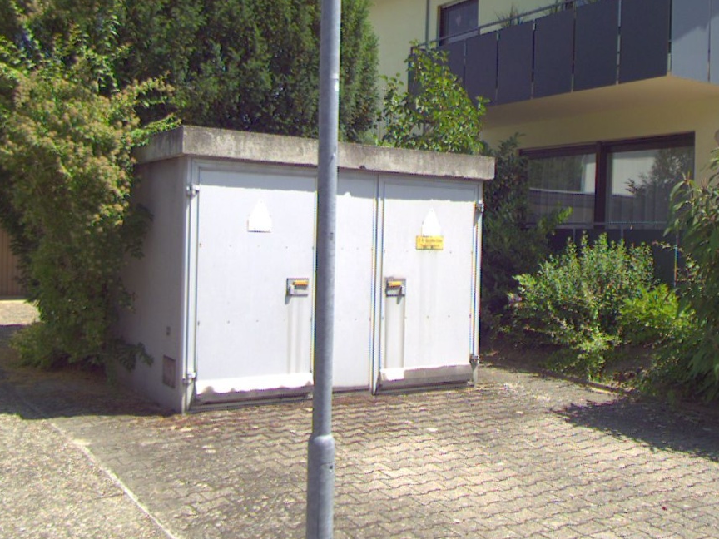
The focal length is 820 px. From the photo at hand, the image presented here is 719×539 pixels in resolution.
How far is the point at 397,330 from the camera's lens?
284 inches

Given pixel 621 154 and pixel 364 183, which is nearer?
pixel 364 183

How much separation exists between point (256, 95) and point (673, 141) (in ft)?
21.5

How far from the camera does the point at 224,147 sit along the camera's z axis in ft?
20.2

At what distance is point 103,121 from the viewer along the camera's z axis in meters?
6.56

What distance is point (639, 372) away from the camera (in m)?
7.78

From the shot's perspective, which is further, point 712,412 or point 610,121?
point 610,121

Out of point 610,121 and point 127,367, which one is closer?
point 127,367

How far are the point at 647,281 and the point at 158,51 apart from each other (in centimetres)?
541

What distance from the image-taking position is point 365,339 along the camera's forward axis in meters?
7.04

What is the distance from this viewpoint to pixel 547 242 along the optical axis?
10148mm

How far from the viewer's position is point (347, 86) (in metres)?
9.03

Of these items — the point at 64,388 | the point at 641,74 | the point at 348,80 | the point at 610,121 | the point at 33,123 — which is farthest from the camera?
the point at 610,121

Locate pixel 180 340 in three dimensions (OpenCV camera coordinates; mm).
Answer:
(-1340, 509, 6134)

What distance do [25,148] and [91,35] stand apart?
1.42m

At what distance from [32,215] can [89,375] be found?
1547mm

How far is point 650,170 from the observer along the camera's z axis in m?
11.9

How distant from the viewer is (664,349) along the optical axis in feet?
24.7

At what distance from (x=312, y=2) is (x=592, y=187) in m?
9.98

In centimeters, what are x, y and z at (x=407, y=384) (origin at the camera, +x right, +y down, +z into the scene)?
(42, 97, 722)

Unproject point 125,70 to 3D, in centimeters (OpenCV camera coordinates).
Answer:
(-221, -181, 767)

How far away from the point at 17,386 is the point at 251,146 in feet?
9.51

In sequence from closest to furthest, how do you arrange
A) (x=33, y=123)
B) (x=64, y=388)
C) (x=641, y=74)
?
(x=33, y=123), (x=64, y=388), (x=641, y=74)
